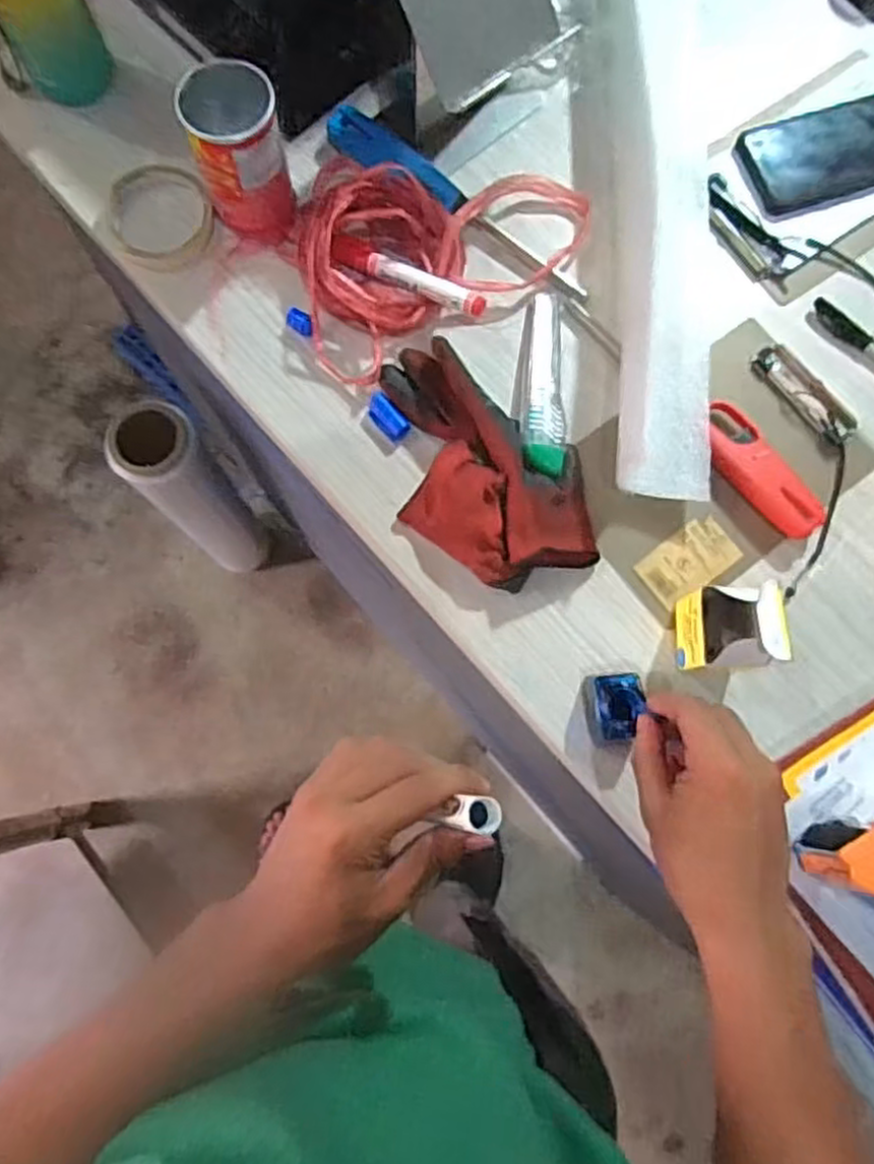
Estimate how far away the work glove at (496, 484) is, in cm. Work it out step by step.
Edge pixels: (379, 377), (597, 563)
True size ≈ 21.4 cm
Apparent size = √((597 - 379)² + (563 - 377)²) = 287 px
Focal length ≈ 740 px
Depth = focal length · true size / apparent size = 740 · 21.4 / 287 = 55.2 cm
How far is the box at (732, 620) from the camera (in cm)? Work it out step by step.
Edge pixels: (673, 627), (789, 627)
True size ≈ 7.9 cm
Apparent size = 789 - 673 = 116 px
Depth = focal length · true size / apparent size = 740 · 7.9 / 116 = 50.4 cm
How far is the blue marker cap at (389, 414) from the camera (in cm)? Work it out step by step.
Edge pixels: (369, 398), (406, 437)
True size ≈ 4.2 cm
Apparent size = √((406 - 369)² + (437 - 398)²) = 54 px
Depth = focal length · true size / apparent size = 740 · 4.2 / 54 = 57.6 cm
